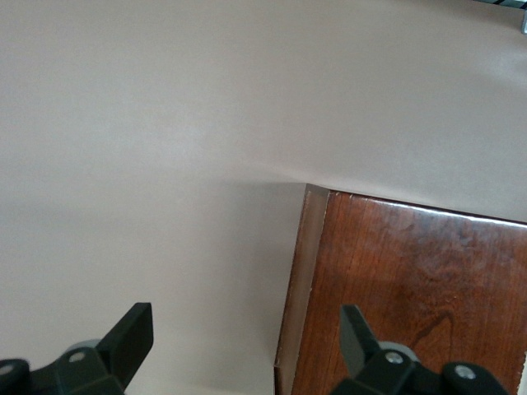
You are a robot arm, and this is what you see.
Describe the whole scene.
A plain, pale grey-white surface fills most of the view, with soft shading across it. On the right is a glossy, reddish-brown wooden object with visible grain and a lighter side face. Two black gripper fingers with metal screws reach in from the bottom edge.
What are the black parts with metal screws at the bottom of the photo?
They are the fingers of a gripper.
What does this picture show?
A reddish-brown wooden object with a flat face sits against a plain pale surface, with two black gripper fingers at the bottom edge.
What's the along-axis gap between the gripper tips and the box seen at (412, 295)? Give it in millimeters. No need to be exact.
~189 millimeters.
In this wrist-cam shot, is the box seen at (412, 295) on the left or the right side of the fingers?
Right.
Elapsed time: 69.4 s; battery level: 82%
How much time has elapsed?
69.4 s
